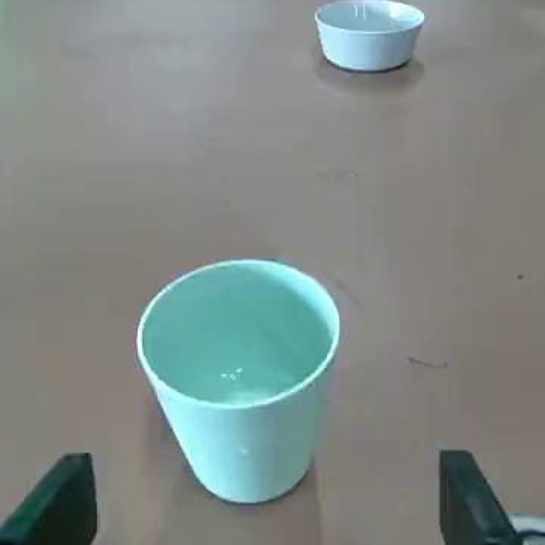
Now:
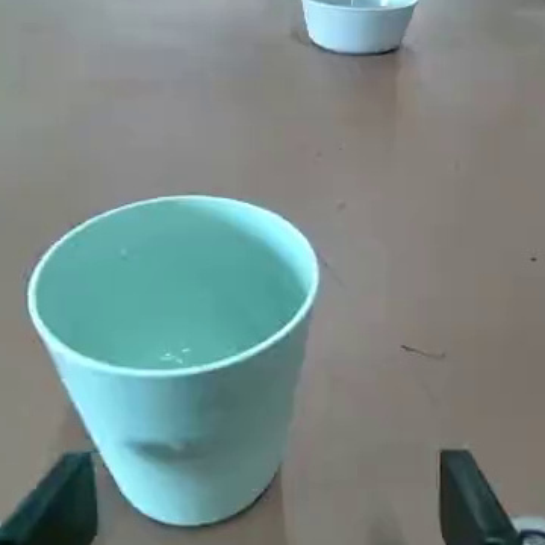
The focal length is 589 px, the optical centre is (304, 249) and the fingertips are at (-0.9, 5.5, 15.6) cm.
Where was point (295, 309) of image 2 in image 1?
[323, 356]
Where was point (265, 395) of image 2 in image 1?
[303, 416]
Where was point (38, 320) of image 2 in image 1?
[146, 364]
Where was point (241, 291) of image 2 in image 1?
[280, 328]
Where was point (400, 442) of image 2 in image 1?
[408, 440]
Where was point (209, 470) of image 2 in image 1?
[261, 465]
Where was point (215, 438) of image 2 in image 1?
[269, 446]
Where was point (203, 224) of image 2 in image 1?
[251, 281]
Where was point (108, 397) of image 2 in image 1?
[196, 419]
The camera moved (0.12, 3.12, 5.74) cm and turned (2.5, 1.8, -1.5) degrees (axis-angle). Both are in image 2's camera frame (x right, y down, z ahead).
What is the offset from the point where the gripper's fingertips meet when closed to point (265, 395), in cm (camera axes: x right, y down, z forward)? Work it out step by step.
Same point in image 1: (303, 416)
Lens distortion: small
Corrected for the turn = (303, 416) rotated by (-2.5, -1.8, 1.5) degrees = (280, 444)
Disparity in y = 444 - 395 = 49 px
Pixels from centre = 444 - 249 = 195 px
Depth = (focal length * move down - pixels from centre * move ahead) / disparity = (589 * 3.12 - 195 * 5.74) / 49 = (1837.68 - 1119.3) / 49 = 718.38 / 49 = 14.7 cm
Right of the camera = (x - centre x) * depth / focal length = (265 - 304) * 14.7 / 589 = -1.0 cm
Down from the camera = (y - centre y) * depth / focal length = (395 - 249) * 14.7 / 589 = 3.6 cm
From the fingertips = (right, down, depth) - fingertips = (-1.0, 3.6, 14.7) - (-0.9, 5.5, 15.6) = (-0.1, -1.9, -0.9) cm
Between the fingers? no
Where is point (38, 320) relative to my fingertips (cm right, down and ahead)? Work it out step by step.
Same point in image 1: (146, 364)
Lens distortion: small
Corrected for the turn = (146, 364) rotated by (-2.5, -1.8, 1.5) degrees = (121, 388)
Disparity in x = 121 - 38 = 83 px
Pixels from centre = 121 - 304 = -183 px
Depth = (focal length * move right - pixels from centre * move ahead) / disparity = (589 * 0.12 - (-183) * 5.74) / 83 = (70.68 - (-1050.42)) / 83 = 1121.1 / 83 = 13.5 cm
Right of the camera = (x - centre x) * depth / focal length = (38 - 304) * 13.5 / 589 = -6.1 cm
Down from the camera = (y - centre y) * depth / focal length = (320 - 249) * 13.5 / 589 = 1.6 cm
From the fingertips = (right, down, depth) - fingertips = (-6.1, 1.6, 13.5) - (-0.9, 5.5, 15.6) = (-5.2, -3.9, -2.1) cm
Between the fingers? no
